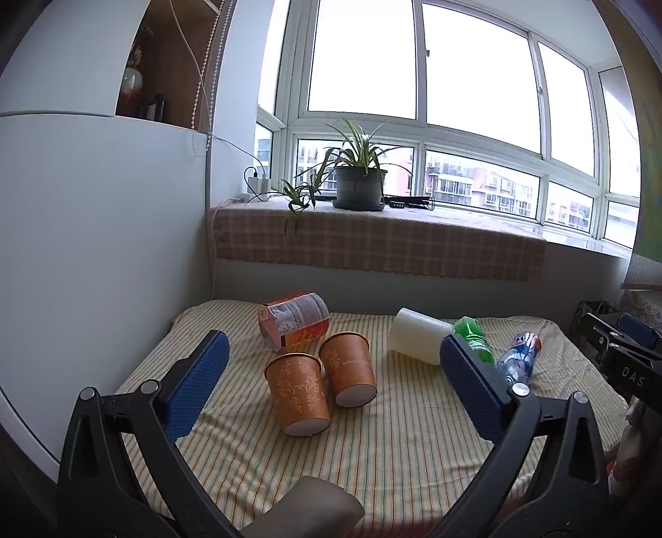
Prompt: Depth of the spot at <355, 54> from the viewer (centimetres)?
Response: 106.1

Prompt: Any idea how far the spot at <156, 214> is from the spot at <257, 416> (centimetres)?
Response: 41.2

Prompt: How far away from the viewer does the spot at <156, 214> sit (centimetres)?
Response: 41.5

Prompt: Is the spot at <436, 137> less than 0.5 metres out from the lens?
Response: Nope.

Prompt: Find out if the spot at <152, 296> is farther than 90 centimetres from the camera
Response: Nope.

